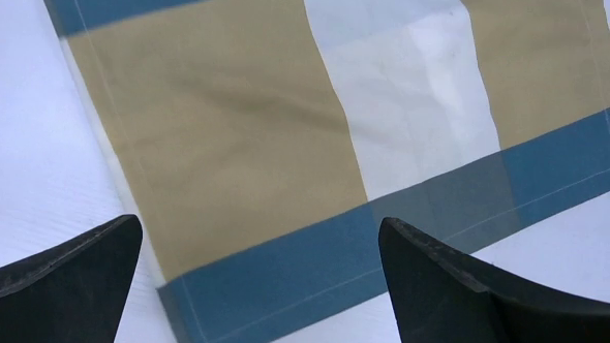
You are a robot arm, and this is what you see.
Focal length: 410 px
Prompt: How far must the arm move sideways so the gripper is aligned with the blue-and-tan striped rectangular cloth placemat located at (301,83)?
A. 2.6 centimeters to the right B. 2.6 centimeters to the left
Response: A.

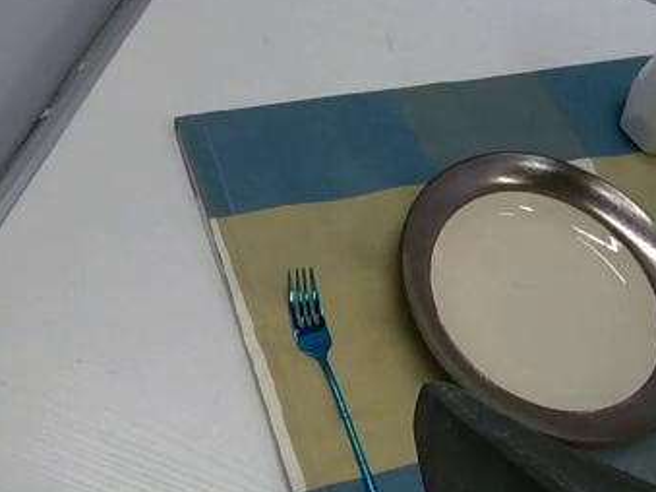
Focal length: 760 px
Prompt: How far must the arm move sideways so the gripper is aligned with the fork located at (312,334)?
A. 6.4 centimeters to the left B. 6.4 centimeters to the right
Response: B.

